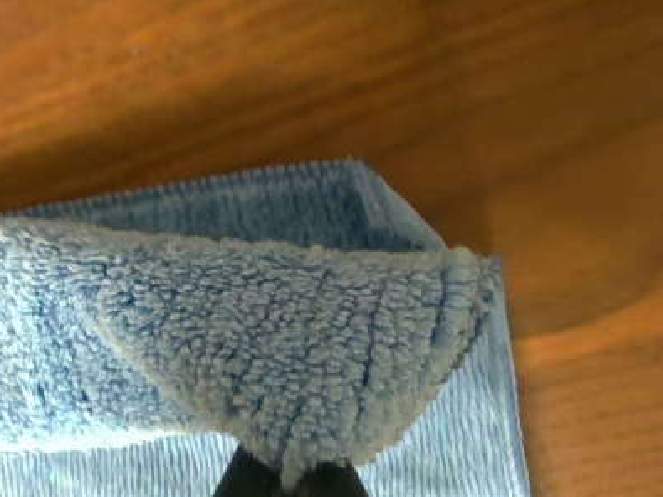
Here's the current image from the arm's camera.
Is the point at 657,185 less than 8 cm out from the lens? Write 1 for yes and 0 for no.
0
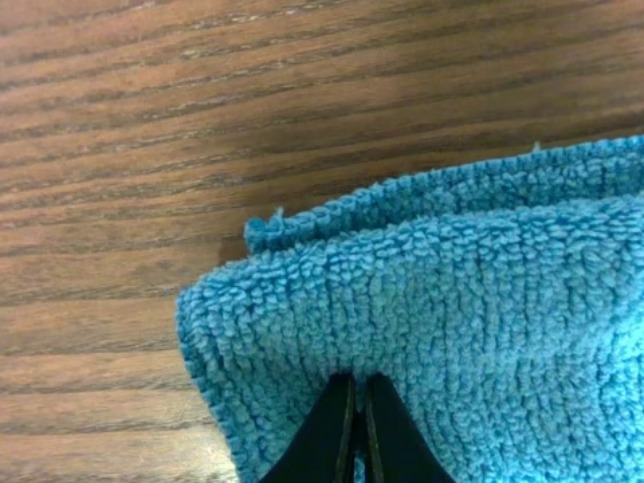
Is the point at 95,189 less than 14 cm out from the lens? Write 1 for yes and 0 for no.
1
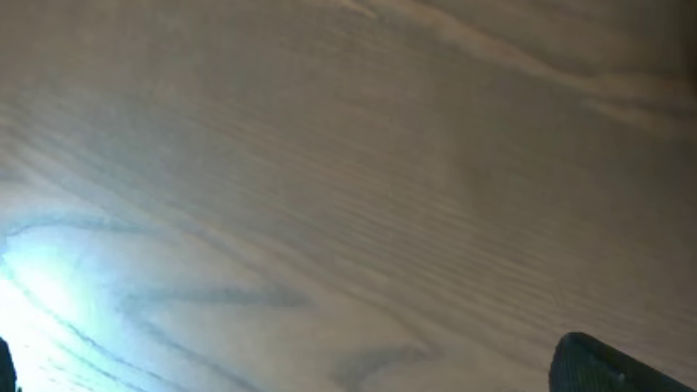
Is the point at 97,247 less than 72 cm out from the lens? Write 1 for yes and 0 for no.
1
